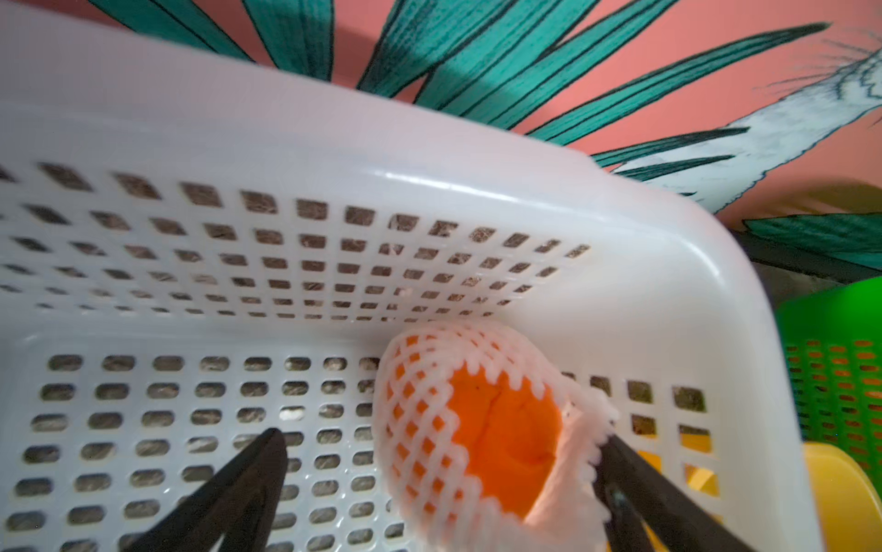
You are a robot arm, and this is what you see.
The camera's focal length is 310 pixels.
the white basket at (477, 191) vertical offset from gripper line, end-effector frame = 3 in up.
